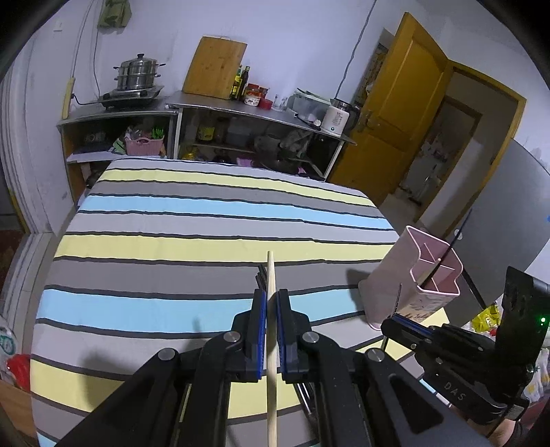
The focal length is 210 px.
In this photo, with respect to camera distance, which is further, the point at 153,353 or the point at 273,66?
the point at 273,66

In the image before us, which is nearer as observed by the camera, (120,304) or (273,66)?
(120,304)

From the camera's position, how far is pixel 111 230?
260 millimetres

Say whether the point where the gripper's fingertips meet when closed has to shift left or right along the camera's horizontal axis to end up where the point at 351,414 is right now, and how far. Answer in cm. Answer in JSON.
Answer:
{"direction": "right", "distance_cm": 2.2}

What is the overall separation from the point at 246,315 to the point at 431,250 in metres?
0.356

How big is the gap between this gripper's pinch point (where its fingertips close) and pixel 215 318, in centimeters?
13.8

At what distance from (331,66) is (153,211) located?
1662 mm

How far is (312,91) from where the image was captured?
130.5 centimetres

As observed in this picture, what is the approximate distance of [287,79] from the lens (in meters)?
1.195

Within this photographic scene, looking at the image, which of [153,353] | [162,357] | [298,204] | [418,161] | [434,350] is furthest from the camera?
[418,161]

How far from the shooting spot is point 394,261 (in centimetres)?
27.6

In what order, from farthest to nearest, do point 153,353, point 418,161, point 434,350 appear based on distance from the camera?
1. point 418,161
2. point 153,353
3. point 434,350

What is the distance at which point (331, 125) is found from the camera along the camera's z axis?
112.7 centimetres

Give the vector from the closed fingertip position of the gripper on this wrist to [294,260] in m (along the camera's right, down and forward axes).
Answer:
(0.035, -0.002, 0.210)

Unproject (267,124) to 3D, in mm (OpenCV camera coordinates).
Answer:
(-32, -837, 1362)

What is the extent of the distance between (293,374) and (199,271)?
232 millimetres

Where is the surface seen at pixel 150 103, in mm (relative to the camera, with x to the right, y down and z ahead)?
(-643, -723, 804)

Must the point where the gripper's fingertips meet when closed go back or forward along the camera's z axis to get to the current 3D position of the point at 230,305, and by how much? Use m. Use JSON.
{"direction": "forward", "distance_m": 0.123}

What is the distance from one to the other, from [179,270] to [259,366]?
227mm

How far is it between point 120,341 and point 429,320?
52.4cm

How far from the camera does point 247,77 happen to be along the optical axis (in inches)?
43.31

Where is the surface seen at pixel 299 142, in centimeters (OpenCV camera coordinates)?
(19.8, -71.8, 143.2)

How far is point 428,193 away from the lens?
2.984 meters

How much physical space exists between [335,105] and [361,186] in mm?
839

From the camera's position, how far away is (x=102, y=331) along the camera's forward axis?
16.6cm

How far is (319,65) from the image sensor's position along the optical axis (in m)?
1.141

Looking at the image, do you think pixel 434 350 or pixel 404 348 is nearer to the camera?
pixel 434 350
